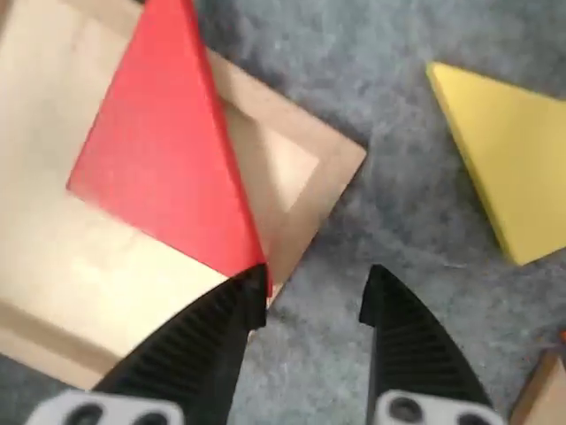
Question: Which has the lower depth value, the red triangle seen at (164, 159) or the spot at (265, 332)? Reply in plain English.
Answer: The nearer to the camera, of the red triangle seen at (164, 159) and the spot at (265, 332), is the red triangle seen at (164, 159).

Question: How far is the spot at (422, 270) from me, looking through this camera? Reply in plain English.
Answer: In this image, the depth of the spot at (422, 270) is roughly 135 mm.

Question: what depth is the spot at (542, 184) at
Reply in plain English.
Answer: The spot at (542, 184) lies at roughly 118 mm from the camera.

Question: How far away from the viewer does the yellow triangle seen at (500, 142) sit? Reply in plain English.
Answer: The distance from the camera to the yellow triangle seen at (500, 142) comes out to 115 mm.

Question: which is nearer, the spot at (163, 330) or the spot at (23, 383)
Reply in plain English.
Answer: In this photo, of the spot at (163, 330) and the spot at (23, 383), the one closer to the camera is the spot at (163, 330).

Question: quick q: the spot at (378, 283) farther from cam than the spot at (95, 237)?
Answer: no

Question: From the red triangle seen at (164, 159), how far is the yellow triangle seen at (500, 142)? Reply in plain English.
Answer: Measured point to point, the red triangle seen at (164, 159) and the yellow triangle seen at (500, 142) are 97 mm apart.

